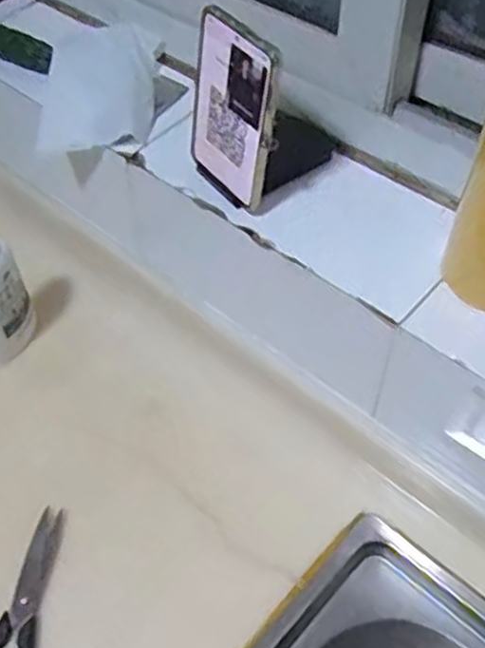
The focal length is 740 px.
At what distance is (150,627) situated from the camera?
0.619m

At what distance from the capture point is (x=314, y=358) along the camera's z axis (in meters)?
0.718

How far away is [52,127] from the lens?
0.695 m

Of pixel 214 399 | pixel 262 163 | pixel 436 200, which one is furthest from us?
pixel 214 399

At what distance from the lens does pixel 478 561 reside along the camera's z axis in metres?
0.649

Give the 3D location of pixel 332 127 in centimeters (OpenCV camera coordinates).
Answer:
(8.2, -18.1, 68.2)

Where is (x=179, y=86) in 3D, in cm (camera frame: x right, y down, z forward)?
(-6.3, -23.7, 73.3)

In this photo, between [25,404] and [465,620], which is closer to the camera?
[465,620]

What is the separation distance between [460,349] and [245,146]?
231 mm

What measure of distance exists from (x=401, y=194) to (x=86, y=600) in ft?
1.442

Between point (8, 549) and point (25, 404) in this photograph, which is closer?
point (8, 549)

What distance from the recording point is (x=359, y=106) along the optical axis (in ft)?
2.158

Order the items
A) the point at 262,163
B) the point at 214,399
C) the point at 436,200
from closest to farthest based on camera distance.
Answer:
1. the point at 262,163
2. the point at 436,200
3. the point at 214,399

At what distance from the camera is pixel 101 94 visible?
70.2cm

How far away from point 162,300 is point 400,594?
0.346 metres

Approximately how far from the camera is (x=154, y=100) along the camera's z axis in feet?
2.351

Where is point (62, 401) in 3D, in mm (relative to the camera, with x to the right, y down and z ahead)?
(-175, 74, 711)

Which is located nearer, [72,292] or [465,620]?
[465,620]

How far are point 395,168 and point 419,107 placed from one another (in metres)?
0.056

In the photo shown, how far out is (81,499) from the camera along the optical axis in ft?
2.170

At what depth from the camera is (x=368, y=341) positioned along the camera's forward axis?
27.37 inches

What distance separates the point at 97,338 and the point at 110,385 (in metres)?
0.054

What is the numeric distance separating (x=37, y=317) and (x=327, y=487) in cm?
33.7
